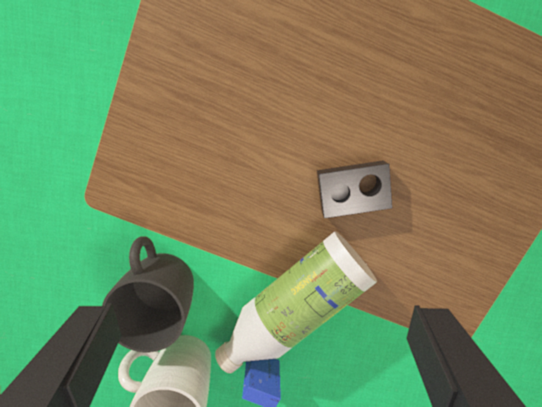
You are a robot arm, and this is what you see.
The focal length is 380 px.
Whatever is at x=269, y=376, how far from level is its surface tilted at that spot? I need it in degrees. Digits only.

90

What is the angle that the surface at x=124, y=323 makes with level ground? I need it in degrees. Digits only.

88

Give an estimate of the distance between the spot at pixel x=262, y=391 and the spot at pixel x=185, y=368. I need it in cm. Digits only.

8

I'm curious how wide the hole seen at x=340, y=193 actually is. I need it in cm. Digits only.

2

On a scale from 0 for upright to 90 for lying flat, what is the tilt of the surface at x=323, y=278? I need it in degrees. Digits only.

60

